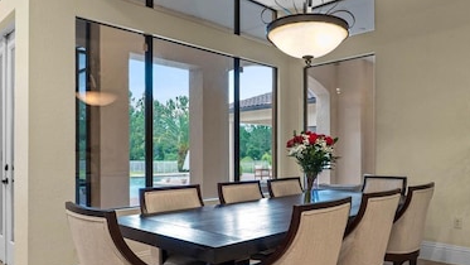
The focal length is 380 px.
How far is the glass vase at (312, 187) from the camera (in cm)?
330.3
